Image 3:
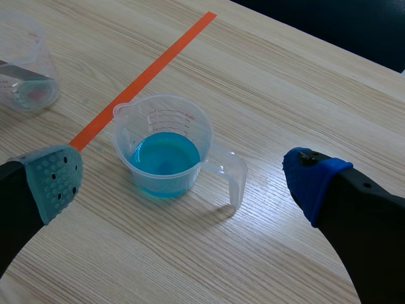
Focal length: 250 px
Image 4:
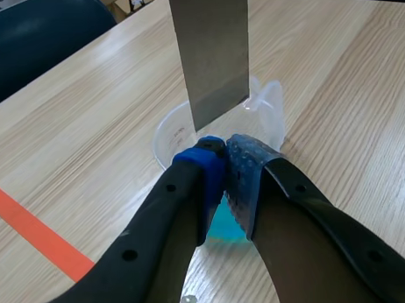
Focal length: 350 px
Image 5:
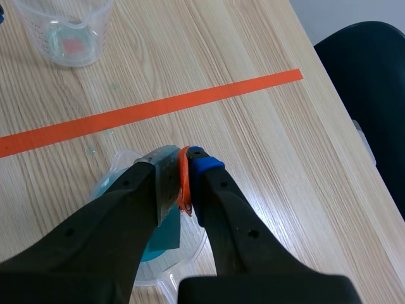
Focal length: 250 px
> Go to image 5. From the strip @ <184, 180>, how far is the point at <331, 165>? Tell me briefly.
The strip @ <184, 180> and the point at <331, 165> are 14.0 inches apart.
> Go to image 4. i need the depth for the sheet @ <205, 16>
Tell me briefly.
Measured from the camera, the sheet @ <205, 16> is 6.3 inches away.
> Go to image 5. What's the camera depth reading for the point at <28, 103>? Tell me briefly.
The depth at the point at <28, 103> is 10.2 inches.
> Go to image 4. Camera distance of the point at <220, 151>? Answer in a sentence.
The camera is separated from the point at <220, 151> by 3.8 inches.
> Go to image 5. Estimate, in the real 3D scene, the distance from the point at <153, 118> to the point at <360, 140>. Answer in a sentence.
A straight line from the point at <153, 118> to the point at <360, 140> would be 14.4 inches long.
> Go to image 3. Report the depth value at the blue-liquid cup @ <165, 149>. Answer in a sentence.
The blue-liquid cup @ <165, 149> has a depth from the camera of 11.5 inches.
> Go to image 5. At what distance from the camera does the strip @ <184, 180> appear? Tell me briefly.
The depth at the strip @ <184, 180> is 4.3 inches.
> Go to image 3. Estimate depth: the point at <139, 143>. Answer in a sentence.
The distance from the camera to the point at <139, 143> is 11.3 inches.
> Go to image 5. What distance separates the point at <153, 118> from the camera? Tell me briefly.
The point at <153, 118> is at a depth of 12.1 inches.
